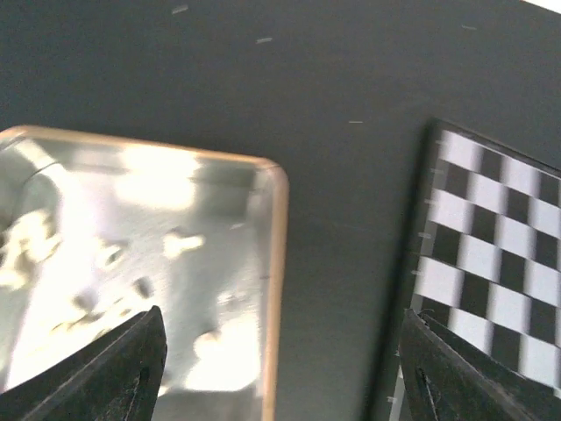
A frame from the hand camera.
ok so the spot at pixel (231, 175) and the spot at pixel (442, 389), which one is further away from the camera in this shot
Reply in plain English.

In this photo, of the spot at pixel (231, 175) and the spot at pixel (442, 389), the more distant one is the spot at pixel (231, 175).

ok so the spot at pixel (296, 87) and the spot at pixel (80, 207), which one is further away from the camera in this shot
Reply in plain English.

In this photo, of the spot at pixel (296, 87) and the spot at pixel (80, 207), the more distant one is the spot at pixel (296, 87).

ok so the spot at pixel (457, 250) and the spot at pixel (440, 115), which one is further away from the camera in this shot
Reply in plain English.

In this photo, of the spot at pixel (457, 250) and the spot at pixel (440, 115), the more distant one is the spot at pixel (440, 115).

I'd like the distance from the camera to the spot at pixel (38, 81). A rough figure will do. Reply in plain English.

Relative to the camera, the spot at pixel (38, 81) sits at a depth of 28 cm.

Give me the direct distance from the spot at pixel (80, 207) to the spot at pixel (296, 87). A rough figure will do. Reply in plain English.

The real-world distance between the spot at pixel (80, 207) and the spot at pixel (296, 87) is approximately 21 cm.

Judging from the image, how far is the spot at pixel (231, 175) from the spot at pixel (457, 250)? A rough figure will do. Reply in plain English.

The distance from the spot at pixel (231, 175) to the spot at pixel (457, 250) is 19 cm.

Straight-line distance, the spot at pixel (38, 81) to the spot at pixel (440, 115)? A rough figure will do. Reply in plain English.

The distance separating the spot at pixel (38, 81) and the spot at pixel (440, 115) is roughly 37 cm.

